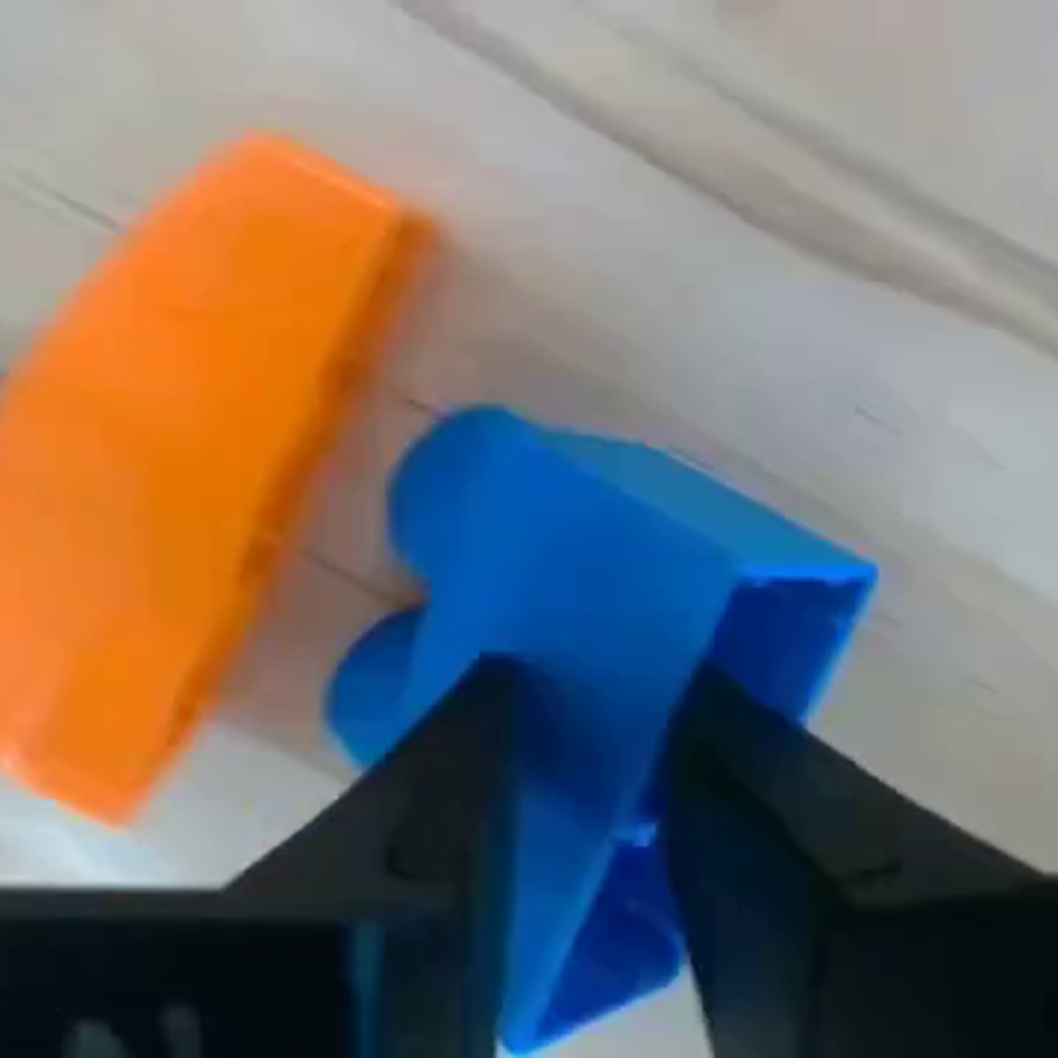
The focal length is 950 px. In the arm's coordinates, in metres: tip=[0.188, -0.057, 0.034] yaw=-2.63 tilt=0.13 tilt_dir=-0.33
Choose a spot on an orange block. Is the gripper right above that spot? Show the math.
Orange block: pixel (127, 504)
Going straight down, the gripper lands at: (583, 695)
Offset right in the image ≈ -0.056 m
Offset up in the image ≈ 0.020 m
Image right, in the arm's axes = (cos(yaw), sin(yaw)) = (cos(-2.63), sin(-2.63)) = (-0.872, -0.490)
Image up, in the arm's axes = (-sin(yaw), cos(yaw)) = (0.490, -0.872)
Move = offset right × image right + offset up × image up = -0.056 × (-0.872, -0.490) + 0.020 × (0.490, -0.872) = (0.059, 0.010) m
New position = tip + move = (0.188, -0.057) + (0.059, 0.010) = (0.247, -0.047) m
Length of the move = √(0.059² + 0.010²) = 0.060 m
Lined up (within 0.02 m)? 0.060 ≥ 0.02, so no
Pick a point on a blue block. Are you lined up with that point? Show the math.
Blue block: pixel (633, 601)
Going straight down, the gripper lands at: (583, 695)
Offset right in the image ≈ 0.004 m
Offset up in the image ≈ 0.016 m
Image right, in the arm's axes = (cos(yaw), sin(yaw)) = (cos(-2.63), sin(-2.63)) = (-0.872, -0.490)
Image up, in the arm's axes = (-sin(yaw), cos(yaw)) = (0.490, -0.872)
Move = offset right × image right + offset up × image up = 0.004 × (-0.872, -0.490) + 0.016 × (0.490, -0.872) = (0.004, -0.016) m
New position = tip + move = (0.188, -0.057) + (0.004, -0.016) = (0.192, -0.073) m
Length of the move = √(0.004² + (-0.016)²) = 0.016 m
Lined up (within 0.02 m)? 0.016 < 0.02, so yes
